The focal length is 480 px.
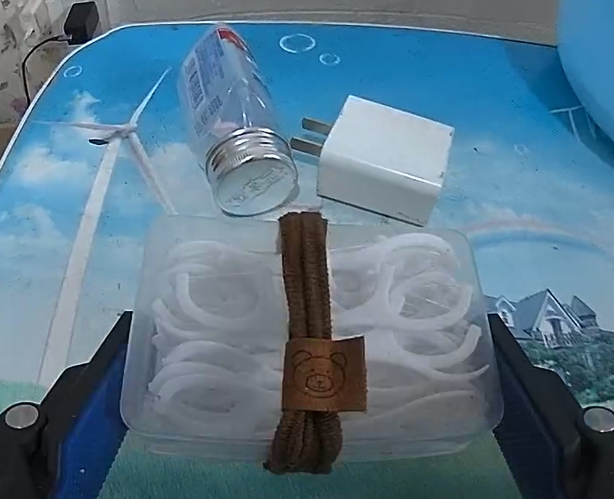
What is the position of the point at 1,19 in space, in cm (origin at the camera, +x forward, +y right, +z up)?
(61.9, -52.3, 37.0)

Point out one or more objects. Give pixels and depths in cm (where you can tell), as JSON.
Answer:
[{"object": "glass jar", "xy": [232, 131]}, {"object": "white charger", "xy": [384, 162], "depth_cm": 16.5}, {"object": "clear floss-pick box", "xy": [218, 340]}]

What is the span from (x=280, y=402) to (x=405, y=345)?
29 mm

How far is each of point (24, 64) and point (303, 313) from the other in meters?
0.809

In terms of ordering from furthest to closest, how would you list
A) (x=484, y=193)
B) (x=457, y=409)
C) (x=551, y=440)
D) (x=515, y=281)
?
(x=484, y=193) > (x=515, y=281) > (x=457, y=409) > (x=551, y=440)

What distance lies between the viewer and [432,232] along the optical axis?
116mm

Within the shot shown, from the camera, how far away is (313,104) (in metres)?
0.218

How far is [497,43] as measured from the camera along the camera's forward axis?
0.852 feet

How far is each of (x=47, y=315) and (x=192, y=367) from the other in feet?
0.299

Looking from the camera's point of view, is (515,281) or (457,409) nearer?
(457,409)

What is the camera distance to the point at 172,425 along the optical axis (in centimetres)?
8.8

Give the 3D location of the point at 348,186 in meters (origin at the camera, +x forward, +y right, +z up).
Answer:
(0.172, 0.015, 0.023)

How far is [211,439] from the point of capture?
0.287ft

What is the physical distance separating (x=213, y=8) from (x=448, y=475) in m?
0.722

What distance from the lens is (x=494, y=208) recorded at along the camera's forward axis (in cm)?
18.7

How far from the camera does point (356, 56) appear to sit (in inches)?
9.54

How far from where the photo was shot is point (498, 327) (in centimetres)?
10.4

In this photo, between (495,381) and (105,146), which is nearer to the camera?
(495,381)
